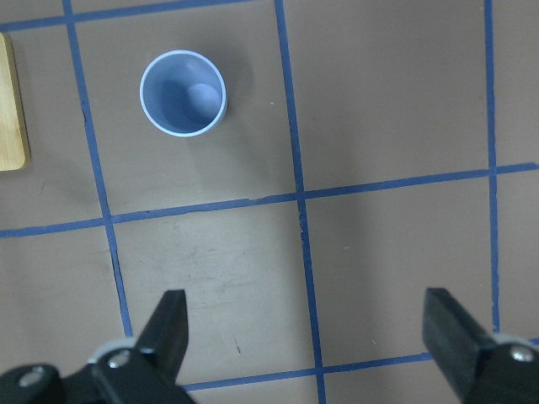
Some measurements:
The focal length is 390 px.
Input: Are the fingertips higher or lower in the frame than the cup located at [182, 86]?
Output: lower
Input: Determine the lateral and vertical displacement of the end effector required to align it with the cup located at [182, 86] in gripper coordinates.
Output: left 12.5 centimeters, up 10.6 centimeters
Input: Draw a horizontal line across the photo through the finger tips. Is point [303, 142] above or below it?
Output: above
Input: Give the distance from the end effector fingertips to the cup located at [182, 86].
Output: 35.2 centimeters
